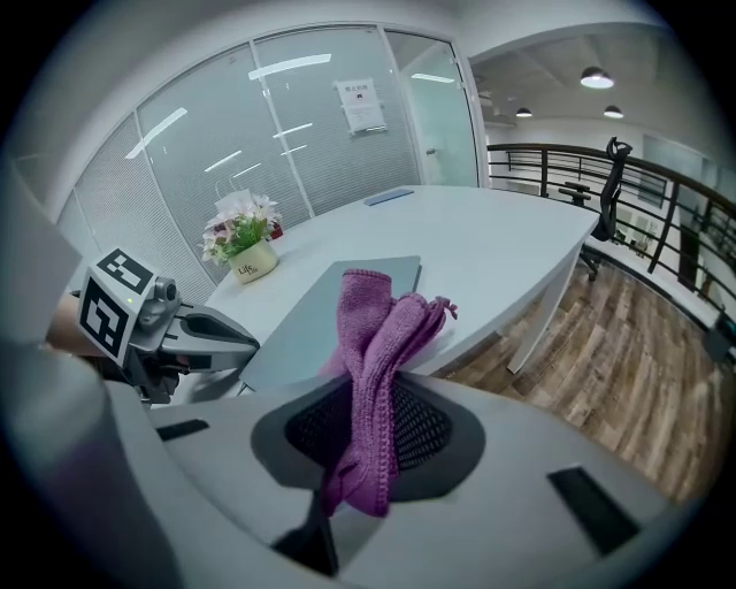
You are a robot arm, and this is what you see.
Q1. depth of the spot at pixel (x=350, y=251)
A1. Maybe 14.0 in.

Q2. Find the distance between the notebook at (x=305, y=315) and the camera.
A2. Estimated at 8.1 in.

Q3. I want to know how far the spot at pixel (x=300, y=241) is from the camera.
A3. Its depth is about 22.7 in.

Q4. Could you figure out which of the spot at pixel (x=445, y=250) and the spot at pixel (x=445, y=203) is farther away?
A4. My answer is the spot at pixel (x=445, y=203).

